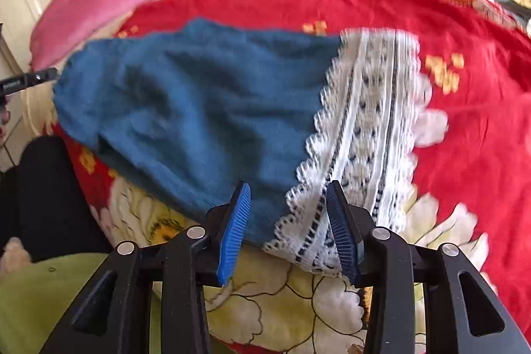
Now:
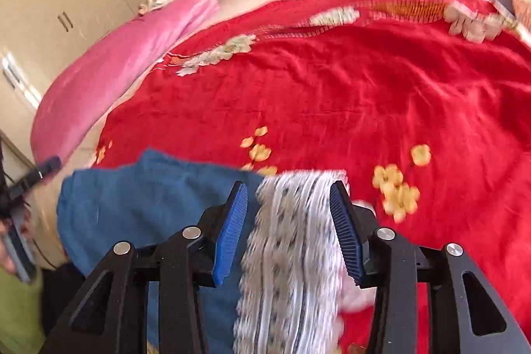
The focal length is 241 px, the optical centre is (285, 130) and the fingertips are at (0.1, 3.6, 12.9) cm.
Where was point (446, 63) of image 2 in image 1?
[474, 25]
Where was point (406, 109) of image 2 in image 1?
[445, 34]
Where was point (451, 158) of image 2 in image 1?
[478, 70]
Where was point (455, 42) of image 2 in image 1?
[482, 17]
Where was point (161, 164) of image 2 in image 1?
[212, 29]
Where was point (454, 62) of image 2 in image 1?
[479, 26]
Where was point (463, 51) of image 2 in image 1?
[487, 23]
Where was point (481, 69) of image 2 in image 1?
[498, 38]
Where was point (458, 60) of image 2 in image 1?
[483, 26]
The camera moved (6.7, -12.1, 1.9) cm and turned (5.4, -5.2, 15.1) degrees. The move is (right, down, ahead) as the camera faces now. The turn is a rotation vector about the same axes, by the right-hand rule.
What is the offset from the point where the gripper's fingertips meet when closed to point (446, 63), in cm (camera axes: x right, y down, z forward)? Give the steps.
Match in image 1: (474, 25)
Lens distortion: too large to triangulate
Depth by eye: about 20.7 cm
Right of the camera: about 17.2 cm
Down from the camera: about -7.2 cm
Offset = (right, down, depth) - fingertips = (17.2, -7.2, 20.7) - (0.1, 3.6, 12.9) = (17.1, -10.8, 7.8) cm
Between the fingers? no
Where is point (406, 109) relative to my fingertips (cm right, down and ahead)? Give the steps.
Match in image 1: (445, 34)
Lens distortion: too large to triangulate
Depth by eye: about 20.2 cm
Right of the camera: about 11.2 cm
Down from the camera: about -2.0 cm
Offset = (right, down, depth) - fingertips = (11.2, -2.0, 20.2) - (0.1, 3.6, 12.9) = (11.1, -5.6, 7.3) cm
Between the fingers? no
